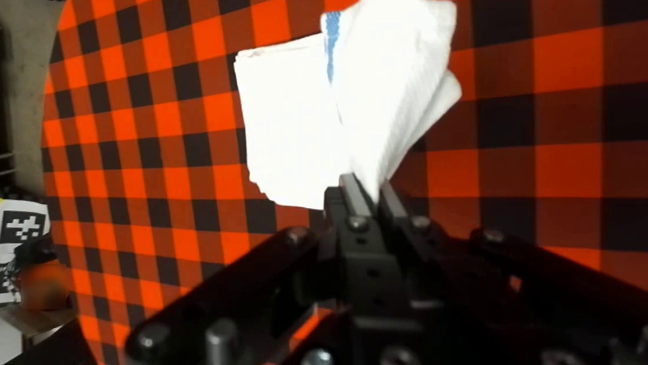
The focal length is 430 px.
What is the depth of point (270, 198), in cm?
46.5
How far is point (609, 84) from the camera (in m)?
0.297
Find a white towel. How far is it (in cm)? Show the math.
Location: (348, 89)
Edge pixels: (341, 12), (363, 186)
Apparent size = √((363 - 341)² + (186 - 12)²) = 175 px
Physical size ≈ 7.1 cm
Distance from the camera = focal length × physical size / apparent size = 430 × 7.1 / 175 = 17.4 cm
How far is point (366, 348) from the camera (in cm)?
7.5
